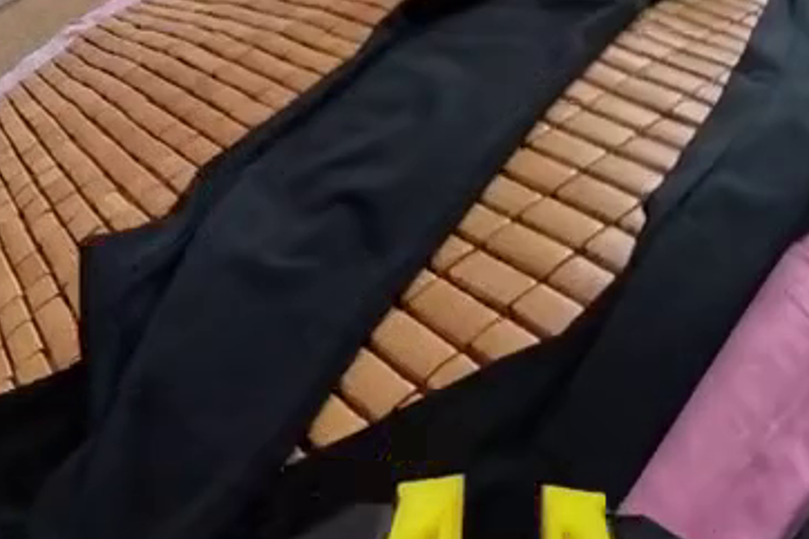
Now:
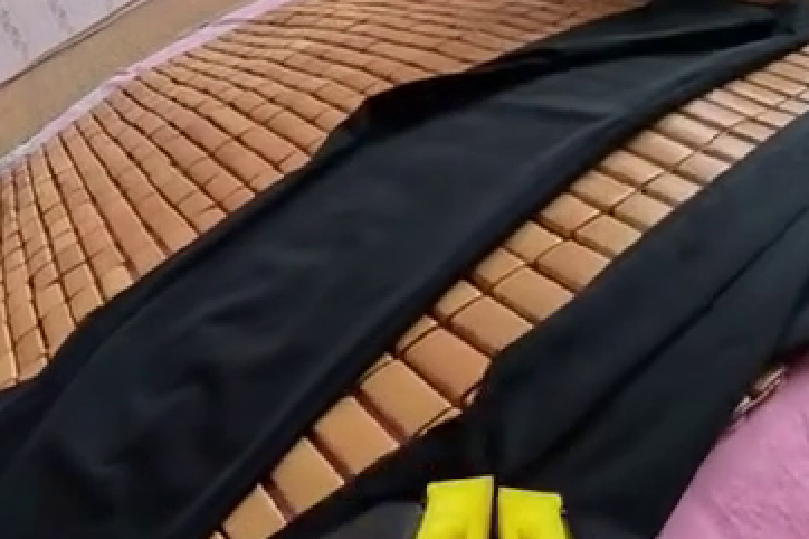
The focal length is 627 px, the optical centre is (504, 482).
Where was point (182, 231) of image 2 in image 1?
[173, 161]
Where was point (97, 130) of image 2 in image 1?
[62, 77]
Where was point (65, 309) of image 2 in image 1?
[64, 234]
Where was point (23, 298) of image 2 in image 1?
[16, 229]
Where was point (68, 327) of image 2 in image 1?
[71, 248]
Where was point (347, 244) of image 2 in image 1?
[336, 160]
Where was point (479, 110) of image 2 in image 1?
[441, 46]
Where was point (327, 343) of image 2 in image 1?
[329, 237]
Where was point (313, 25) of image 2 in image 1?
out of view
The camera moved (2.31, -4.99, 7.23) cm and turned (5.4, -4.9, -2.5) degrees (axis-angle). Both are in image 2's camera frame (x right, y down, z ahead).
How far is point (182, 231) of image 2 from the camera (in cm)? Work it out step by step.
In image 1: (173, 161)
Lens distortion: too large to triangulate
Depth ≈ 46.9 cm
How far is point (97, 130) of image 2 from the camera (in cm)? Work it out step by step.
In image 1: (62, 77)
Lens distortion: too large to triangulate
Depth ≈ 71.9 cm
